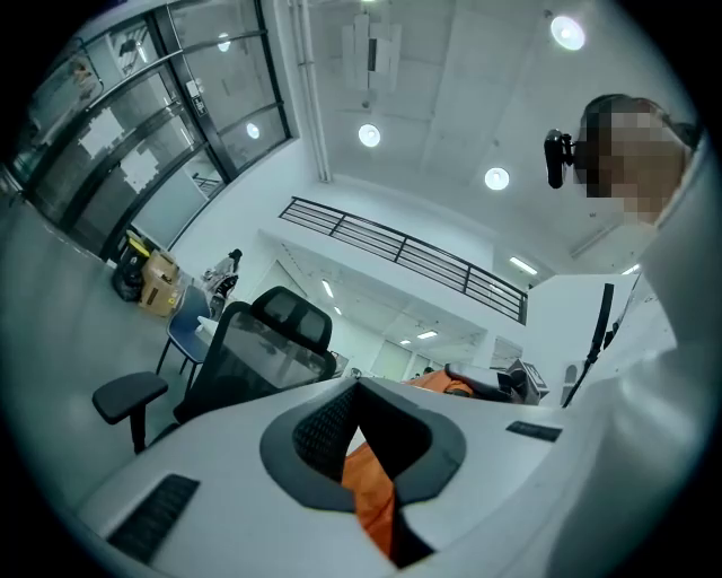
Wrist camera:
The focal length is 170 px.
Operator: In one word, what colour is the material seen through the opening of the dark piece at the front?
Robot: Orange
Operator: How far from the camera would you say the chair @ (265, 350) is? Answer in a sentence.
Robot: From the viewpoint of this photo, the chair @ (265, 350) is 0.61 m away.
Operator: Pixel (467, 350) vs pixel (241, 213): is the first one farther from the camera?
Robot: Yes.
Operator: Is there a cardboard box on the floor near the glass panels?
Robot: Yes, there is.
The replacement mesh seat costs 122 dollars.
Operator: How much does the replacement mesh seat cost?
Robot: The replacement mesh seat costs 122 dollars.
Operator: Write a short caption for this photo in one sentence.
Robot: A fisheye view of a bright white indoor space with chairs, a high ceiling and a person at the upper right.
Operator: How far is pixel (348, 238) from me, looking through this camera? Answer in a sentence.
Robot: Seen from the camera, pixel (348, 238) lies at a depth of 3.65 m.
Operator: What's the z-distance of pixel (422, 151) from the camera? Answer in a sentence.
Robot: The distance from the camera to pixel (422, 151) comes out to 3.69 m.
